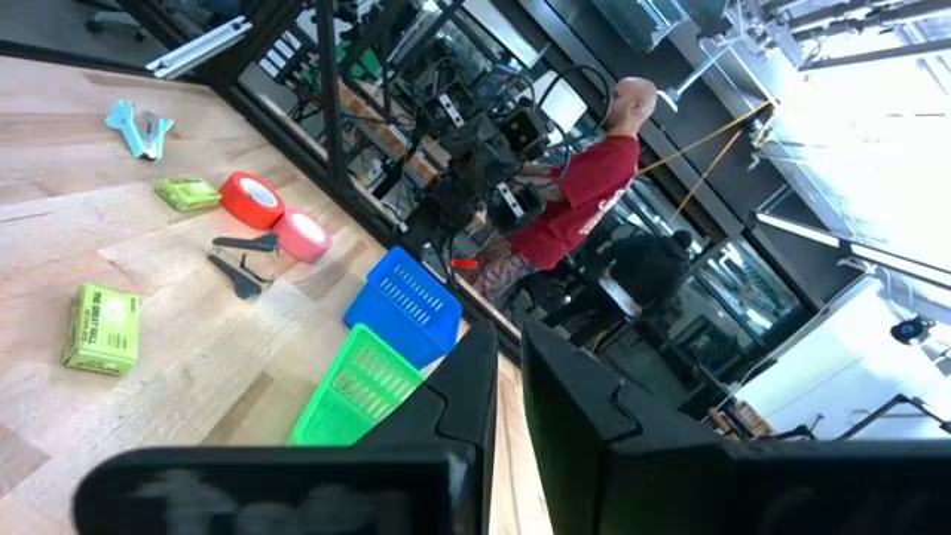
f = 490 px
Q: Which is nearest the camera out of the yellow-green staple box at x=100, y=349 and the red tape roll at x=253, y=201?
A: The yellow-green staple box.
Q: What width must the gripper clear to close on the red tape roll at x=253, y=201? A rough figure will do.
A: 6 cm.
